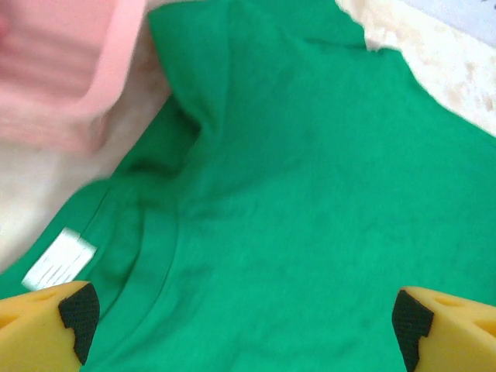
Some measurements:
fingertip approach distance the green t-shirt at (310, 193):
5.4 in
the blurred pink basket at (62, 70) left/right of gripper:
left
lateral correction for the ribbed collar at (155, 263):
2.1 in left
the green t-shirt at (310, 193) sideways distance from gripper:
1.9 in right
the small white label at (57, 260) distance from fingertips:
5.0 in
remaining gripper advance to the blurred pink basket at (62, 70):
5.2 in
